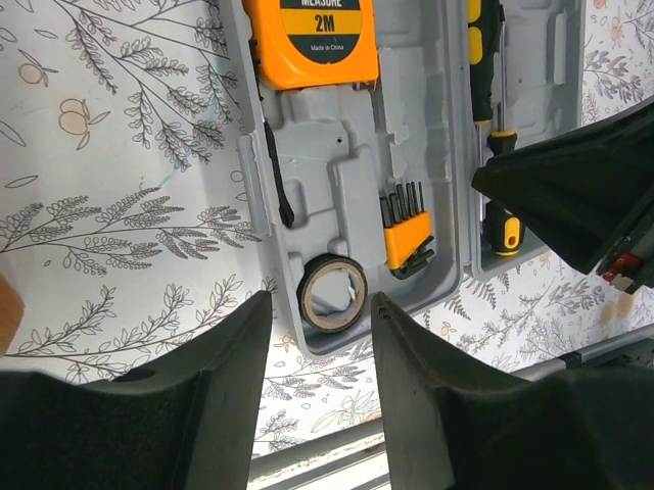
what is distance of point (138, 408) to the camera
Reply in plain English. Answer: I'd say 4.6 cm.
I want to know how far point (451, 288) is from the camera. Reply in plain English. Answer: I'd estimate 25.7 cm.
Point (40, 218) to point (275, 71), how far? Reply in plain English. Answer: That's roughly 11.2 cm.
